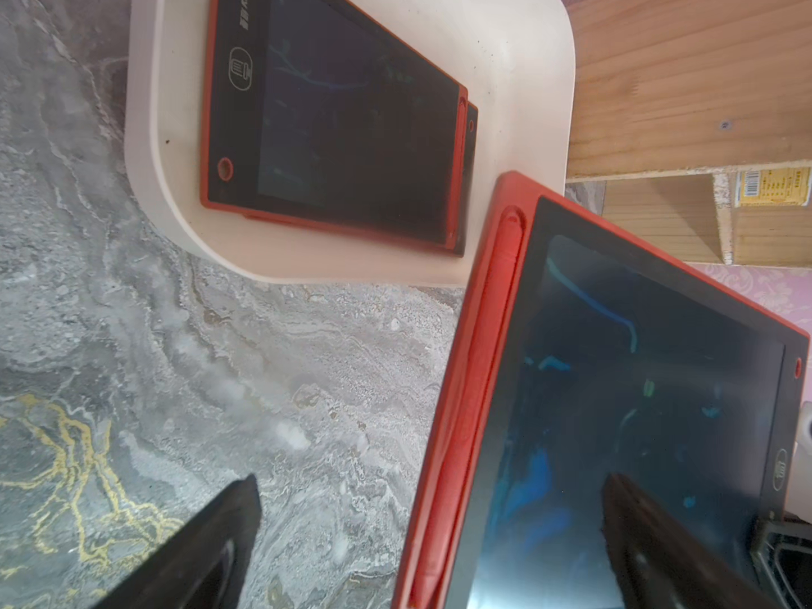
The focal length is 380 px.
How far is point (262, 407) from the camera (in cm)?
24.4
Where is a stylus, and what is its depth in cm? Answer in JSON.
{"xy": [508, 238], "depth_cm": 11.7}
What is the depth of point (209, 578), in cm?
7.7
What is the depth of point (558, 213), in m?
0.125
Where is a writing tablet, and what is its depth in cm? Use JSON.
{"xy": [339, 125], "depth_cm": 25.9}
